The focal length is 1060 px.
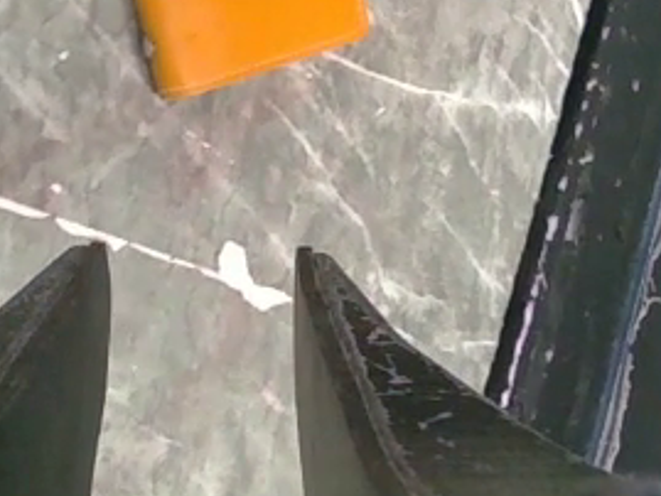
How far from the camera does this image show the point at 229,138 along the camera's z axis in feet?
1.059

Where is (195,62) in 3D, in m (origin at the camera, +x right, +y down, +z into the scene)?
(-0.039, -0.053, 0.300)

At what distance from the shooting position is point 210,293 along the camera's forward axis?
1.068 ft

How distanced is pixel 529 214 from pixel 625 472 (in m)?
0.126

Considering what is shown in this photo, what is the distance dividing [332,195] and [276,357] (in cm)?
5.6

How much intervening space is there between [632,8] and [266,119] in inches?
7.58

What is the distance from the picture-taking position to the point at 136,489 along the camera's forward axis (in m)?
0.317

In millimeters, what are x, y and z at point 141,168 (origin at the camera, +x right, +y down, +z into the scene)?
(-55, -23, 304)

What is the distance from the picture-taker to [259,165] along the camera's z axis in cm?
33.1

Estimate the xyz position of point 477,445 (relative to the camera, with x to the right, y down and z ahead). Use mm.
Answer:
(11, 15, 83)

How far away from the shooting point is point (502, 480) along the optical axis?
7.6cm

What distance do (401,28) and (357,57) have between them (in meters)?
0.023

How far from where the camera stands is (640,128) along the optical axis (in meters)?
0.455

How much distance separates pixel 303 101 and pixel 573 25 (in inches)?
5.45

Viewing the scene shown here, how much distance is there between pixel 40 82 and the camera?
0.280m

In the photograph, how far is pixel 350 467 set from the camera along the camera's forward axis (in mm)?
83

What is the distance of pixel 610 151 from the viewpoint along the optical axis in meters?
0.444
